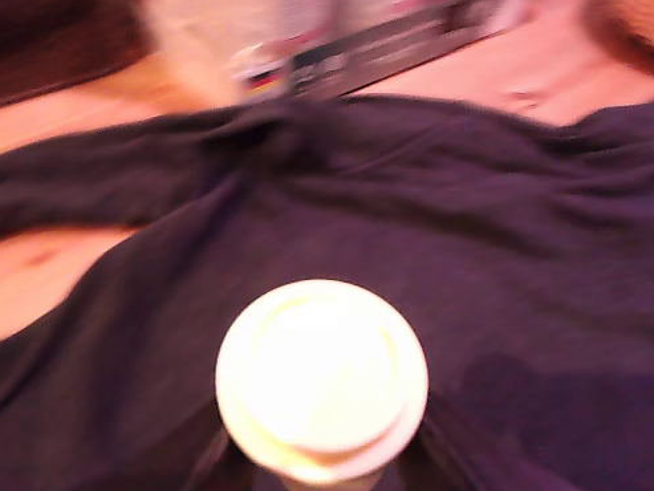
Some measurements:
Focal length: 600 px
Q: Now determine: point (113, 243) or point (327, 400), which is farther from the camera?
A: I'd go with point (113, 243).
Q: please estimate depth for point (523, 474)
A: I'd say 3.3 inches.
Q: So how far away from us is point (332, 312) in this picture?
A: Depth: 4.2 inches.
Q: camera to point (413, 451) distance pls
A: 4.2 inches or so.
